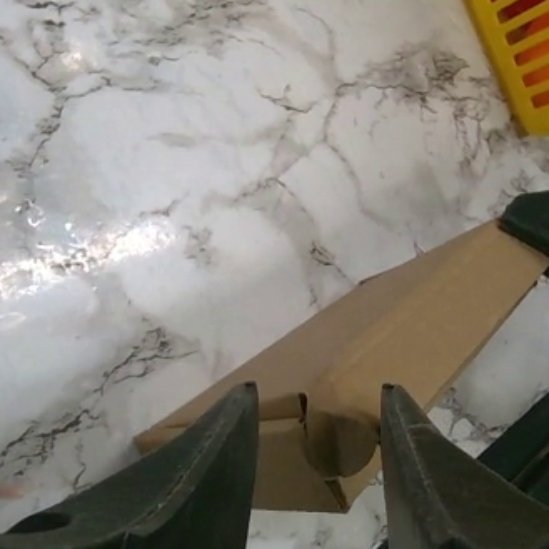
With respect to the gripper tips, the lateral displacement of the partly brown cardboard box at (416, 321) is 27 mm to the right.
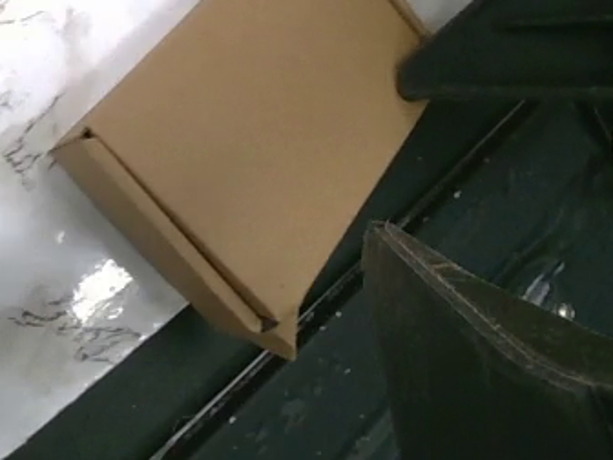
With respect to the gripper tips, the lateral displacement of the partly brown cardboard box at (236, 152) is 17 mm to the right.
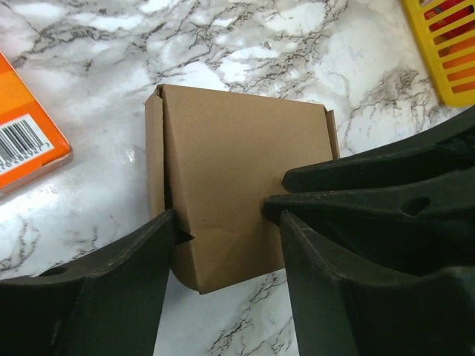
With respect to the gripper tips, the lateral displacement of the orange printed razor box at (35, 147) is 85 mm to the left.
